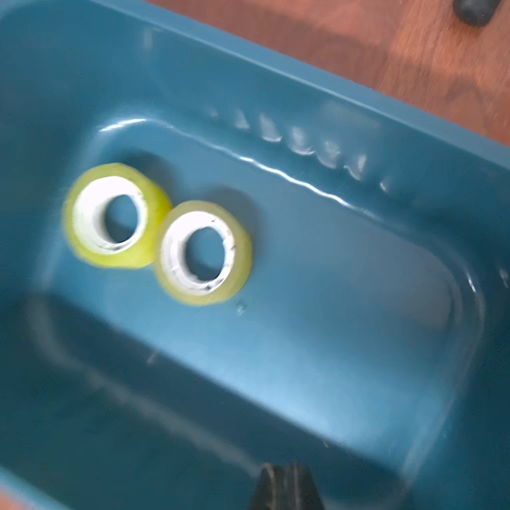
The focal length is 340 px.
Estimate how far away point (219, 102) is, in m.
0.139
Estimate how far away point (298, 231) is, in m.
0.167
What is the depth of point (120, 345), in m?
0.179
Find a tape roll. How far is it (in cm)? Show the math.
Pixel: (109, 182)
Endpoints: (97, 265), (130, 167)
Span in the image = sqrt((130 - 97)^2 + (265 - 167)^2) = 103 px
Physical span ≈ 4.7 cm
Depth = focal length * physical span / span in the image = 340 * 4.7 / 103 = 15.5 cm
